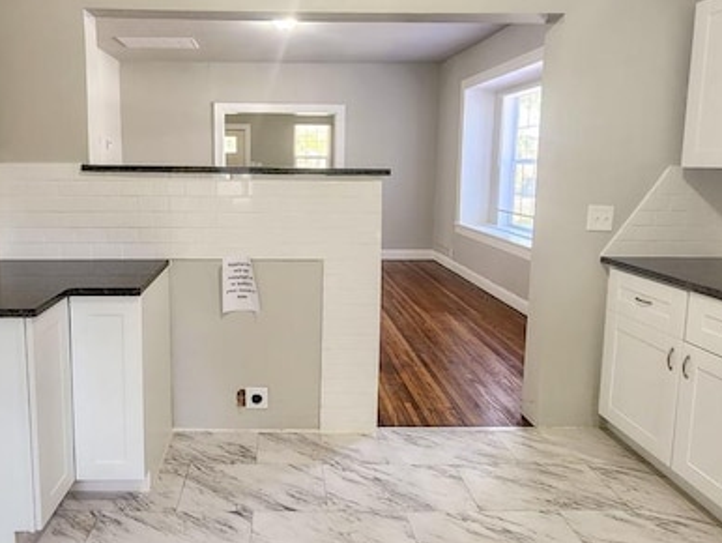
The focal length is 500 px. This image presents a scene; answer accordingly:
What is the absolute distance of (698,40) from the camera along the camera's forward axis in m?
2.36

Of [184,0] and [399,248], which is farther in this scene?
[399,248]

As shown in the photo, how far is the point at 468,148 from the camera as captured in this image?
18.4 ft

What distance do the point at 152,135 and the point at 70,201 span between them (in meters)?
3.96

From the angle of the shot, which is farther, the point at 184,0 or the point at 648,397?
the point at 648,397

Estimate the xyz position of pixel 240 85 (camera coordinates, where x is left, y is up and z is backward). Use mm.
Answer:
(1477, 2259, -5630)

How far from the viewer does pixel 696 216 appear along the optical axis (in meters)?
2.65

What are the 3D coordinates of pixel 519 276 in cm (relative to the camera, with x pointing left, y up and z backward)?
(-134, -1, -470)

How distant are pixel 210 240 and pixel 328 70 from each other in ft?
14.2

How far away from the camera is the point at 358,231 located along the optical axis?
2393 mm

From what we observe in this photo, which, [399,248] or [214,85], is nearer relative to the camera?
[214,85]

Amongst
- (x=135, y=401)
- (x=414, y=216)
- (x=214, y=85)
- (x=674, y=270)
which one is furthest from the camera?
(x=414, y=216)

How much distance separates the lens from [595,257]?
103 inches

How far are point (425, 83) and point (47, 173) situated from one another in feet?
16.8

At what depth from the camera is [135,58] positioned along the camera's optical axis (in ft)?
17.1

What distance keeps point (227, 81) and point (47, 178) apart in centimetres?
399

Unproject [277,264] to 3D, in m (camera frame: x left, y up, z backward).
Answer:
(0.42, 0.04, -2.36)

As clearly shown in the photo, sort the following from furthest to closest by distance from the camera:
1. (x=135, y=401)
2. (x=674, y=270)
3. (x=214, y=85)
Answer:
(x=214, y=85) > (x=674, y=270) > (x=135, y=401)

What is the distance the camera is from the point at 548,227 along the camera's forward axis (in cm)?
259

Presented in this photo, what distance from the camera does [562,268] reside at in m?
2.61

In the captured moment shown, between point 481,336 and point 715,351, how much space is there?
204 centimetres

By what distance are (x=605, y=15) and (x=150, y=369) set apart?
100 inches

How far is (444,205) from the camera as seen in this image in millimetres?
6372
